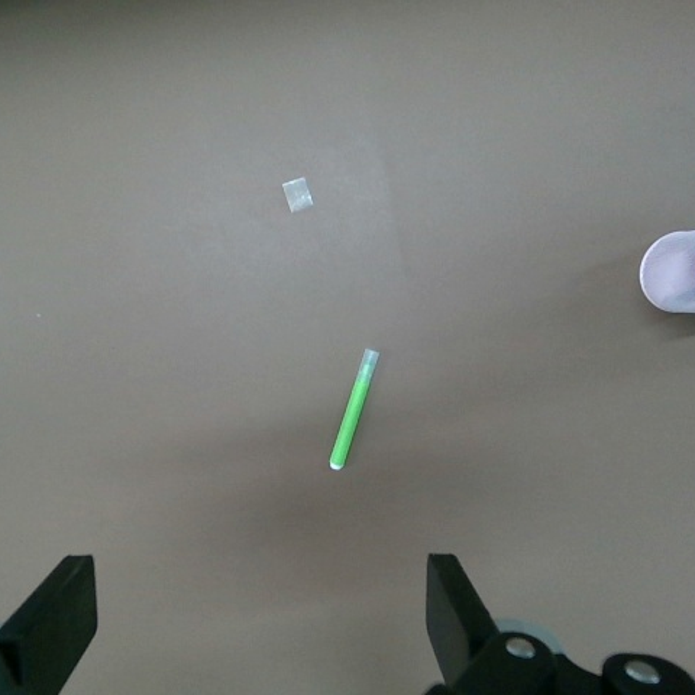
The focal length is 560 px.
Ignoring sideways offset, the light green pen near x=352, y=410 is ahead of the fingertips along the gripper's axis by 16.5 in.
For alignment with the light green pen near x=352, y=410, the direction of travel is right.
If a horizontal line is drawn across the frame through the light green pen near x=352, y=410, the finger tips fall below it.
